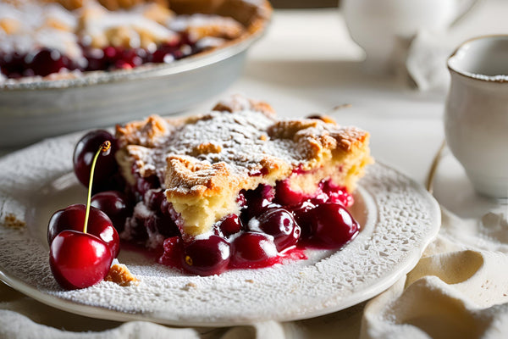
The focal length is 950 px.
* **the dark red cherry at (78, 222) camera distance:** 34 centimeters
* **the fresh cherry with stem at (80, 249) camera range:** 32 centimeters
* **the pastry crumb at (121, 275) depth (from camera):** 33 centimeters
* **the surface at (496, 157) depth:** 40 centimeters
* **the flaky pastry crust at (239, 157) depth estimate:** 37 centimeters
* **the surface at (36, 217) camera range:** 39 centimeters
